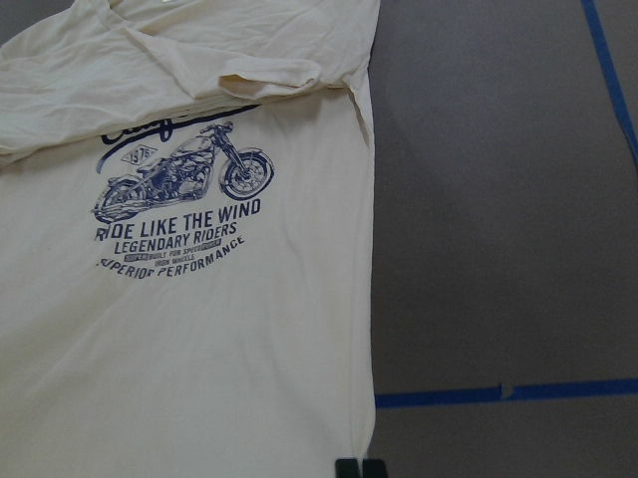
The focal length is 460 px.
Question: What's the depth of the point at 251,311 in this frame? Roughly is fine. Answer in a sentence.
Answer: I'd estimate 34 centimetres.

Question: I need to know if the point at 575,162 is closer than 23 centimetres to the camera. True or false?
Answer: false

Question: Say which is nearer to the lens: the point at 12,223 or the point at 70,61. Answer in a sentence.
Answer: The nearer one is the point at 12,223.

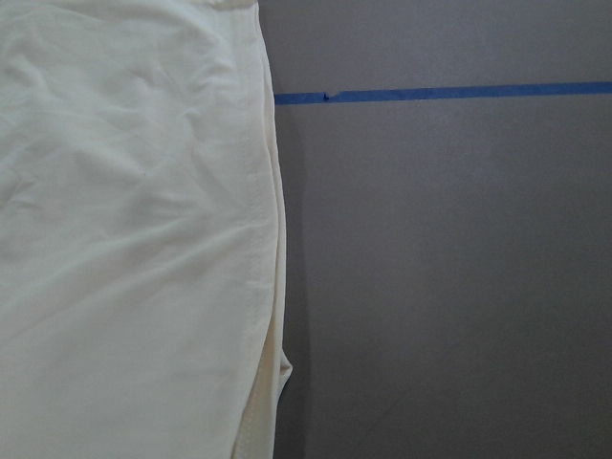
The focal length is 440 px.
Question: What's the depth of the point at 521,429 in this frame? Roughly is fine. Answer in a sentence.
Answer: I'd estimate 26 centimetres.

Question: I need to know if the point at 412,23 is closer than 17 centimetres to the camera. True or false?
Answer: false

